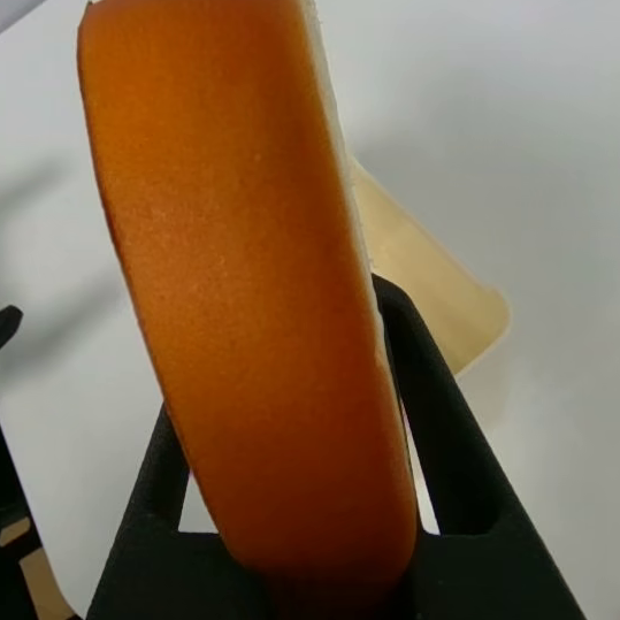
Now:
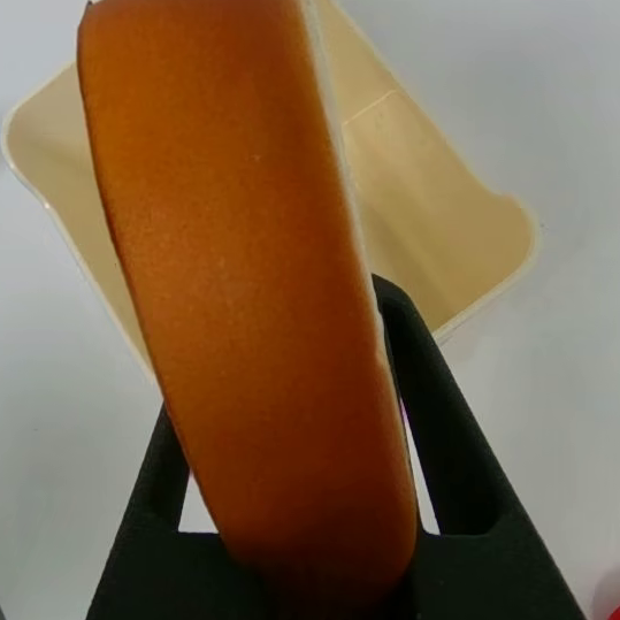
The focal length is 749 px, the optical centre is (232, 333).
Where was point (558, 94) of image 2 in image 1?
[551, 213]
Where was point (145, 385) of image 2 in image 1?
hidden
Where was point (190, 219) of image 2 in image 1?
moved
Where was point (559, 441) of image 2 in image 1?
[589, 489]
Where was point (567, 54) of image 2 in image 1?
[555, 182]
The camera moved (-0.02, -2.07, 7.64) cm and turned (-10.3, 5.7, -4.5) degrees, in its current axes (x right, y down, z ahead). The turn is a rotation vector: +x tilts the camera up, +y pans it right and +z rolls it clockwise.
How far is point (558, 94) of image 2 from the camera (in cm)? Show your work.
In image 1: (551, 213)
Lens distortion: small
With the camera's turn undone = (551, 213) rotated by (10.3, -5.7, 4.5) degrees = (491, 100)
Parallax in x = 491 − 558 = -67 px
Pixels from centre = 491 − 232 = 259 px
Depth = (focal length × move right − pixels from centre × move ahead) ÷ parallax = (749 × (-0.02) − 259 × 7.64) ÷ (-67) = (-14.98 − 1978.76) ÷ (-67) = -1993.74 ÷ (-67) = 29.8 cm
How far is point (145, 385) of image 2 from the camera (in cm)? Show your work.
In image 1: hidden, so can't triangulate
Estimated depth ≈ 31.2 cm
